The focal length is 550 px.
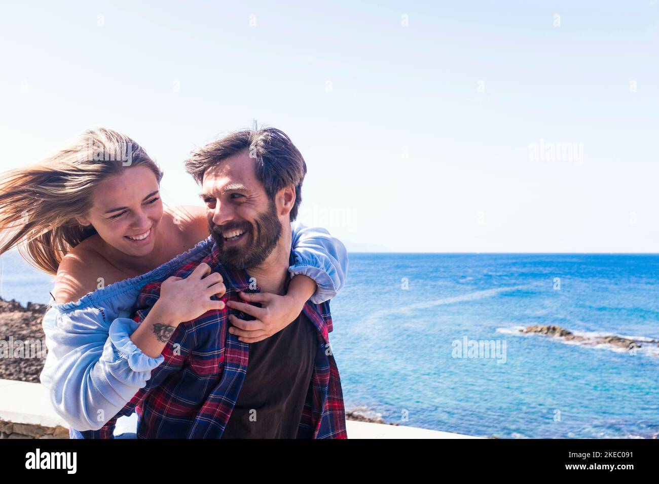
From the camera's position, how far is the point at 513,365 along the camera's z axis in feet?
96.8

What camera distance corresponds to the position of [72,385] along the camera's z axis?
183cm

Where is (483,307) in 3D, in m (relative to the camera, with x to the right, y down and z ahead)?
(13.56, 5.72, 48.25)

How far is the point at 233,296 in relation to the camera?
2.34 meters

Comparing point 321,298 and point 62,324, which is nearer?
point 62,324

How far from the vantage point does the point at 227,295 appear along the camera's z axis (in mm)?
2297

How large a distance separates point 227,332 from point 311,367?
496 millimetres

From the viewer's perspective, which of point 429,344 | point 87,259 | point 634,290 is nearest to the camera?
point 87,259

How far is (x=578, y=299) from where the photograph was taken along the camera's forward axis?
51.8 metres

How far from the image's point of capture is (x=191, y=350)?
2.14 meters

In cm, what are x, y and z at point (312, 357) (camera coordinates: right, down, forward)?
(-8, 54, 254)

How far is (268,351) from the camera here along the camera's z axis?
7.68 ft

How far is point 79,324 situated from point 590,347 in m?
33.3

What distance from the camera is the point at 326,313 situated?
2762 mm

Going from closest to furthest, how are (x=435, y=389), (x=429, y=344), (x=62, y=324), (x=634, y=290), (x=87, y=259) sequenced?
1. (x=62, y=324)
2. (x=87, y=259)
3. (x=435, y=389)
4. (x=429, y=344)
5. (x=634, y=290)

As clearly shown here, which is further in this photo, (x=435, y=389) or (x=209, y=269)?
(x=435, y=389)

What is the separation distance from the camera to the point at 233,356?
7.25 ft

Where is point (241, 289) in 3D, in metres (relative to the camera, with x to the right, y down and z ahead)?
(-0.38, 0.20, 2.36)

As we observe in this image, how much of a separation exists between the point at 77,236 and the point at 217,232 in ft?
2.61

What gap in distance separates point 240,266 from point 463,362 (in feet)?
99.5

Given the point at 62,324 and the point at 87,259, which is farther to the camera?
the point at 87,259

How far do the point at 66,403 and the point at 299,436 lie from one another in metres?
1.08

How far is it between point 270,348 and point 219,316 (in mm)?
296
